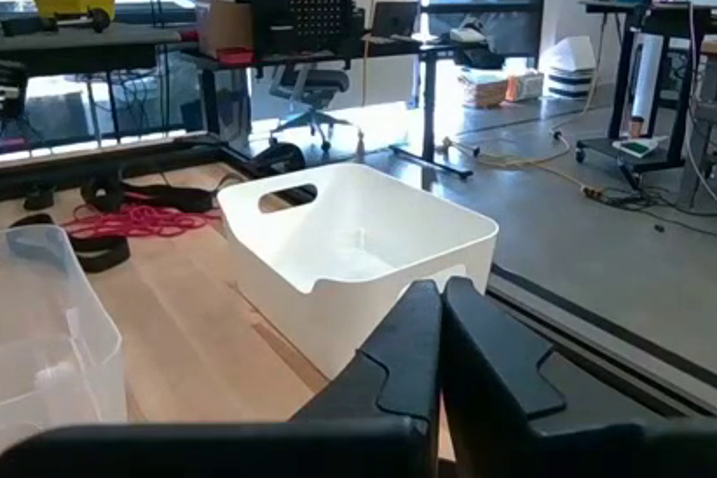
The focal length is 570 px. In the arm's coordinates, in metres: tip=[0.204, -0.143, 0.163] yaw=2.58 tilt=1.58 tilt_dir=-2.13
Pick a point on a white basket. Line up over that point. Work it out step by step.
White basket: at (355, 266)
Going straight down, the gripper lands: below the image
Error right in the image ≈ -0.040 m
Error up in the image ≈ 0.358 m
Image right, in the arm's axes = (cos(yaw), sin(yaw)) = (cos(2.58), sin(2.58)) = (-0.846, 0.533)
Image up, in the arm's axes = (-sin(yaw), cos(yaw)) = (-0.533, -0.846)
Move = error right · image right + error up · image up = -0.040 · (-0.846, 0.533) + 0.358 · (-0.533, -0.846) = (-0.157, -0.324) m
New position = tip + move = (0.204, -0.143) + (-0.157, -0.324) = (0.047, -0.467) m
Length of the move = √((-0.157)² + (-0.324)²) = 0.360 m
Lined up before the move (within 0.02 m)? 0.360 ≥ 0.02, so no
